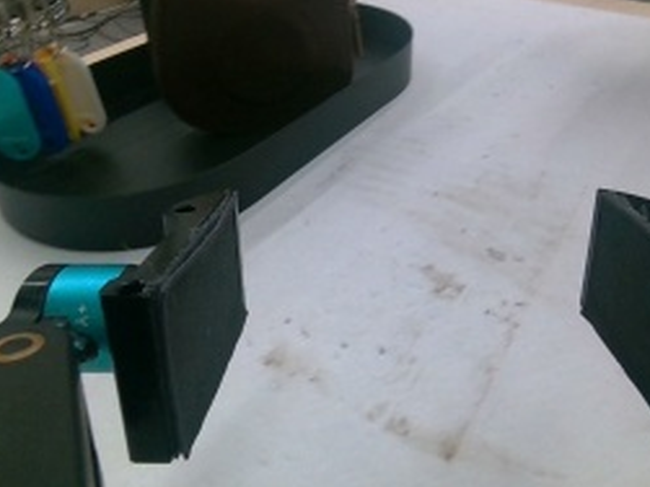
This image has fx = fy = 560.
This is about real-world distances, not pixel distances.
Q: Checking: how far is point (16, 6) from point (97, 133)? Round it.
A: 9 cm
Q: What distance is point (304, 353) from the camera at? Round it.
A: 21 cm
Q: I need the actual distance from point (330, 439) to point (397, 195), not the on-screen one. Round it.
A: 14 cm
Q: the depth at point (428, 294)? Round it.
A: 23 cm
Q: Given 66 cm, is point (397, 195) nearer the camera than that?
A: Yes
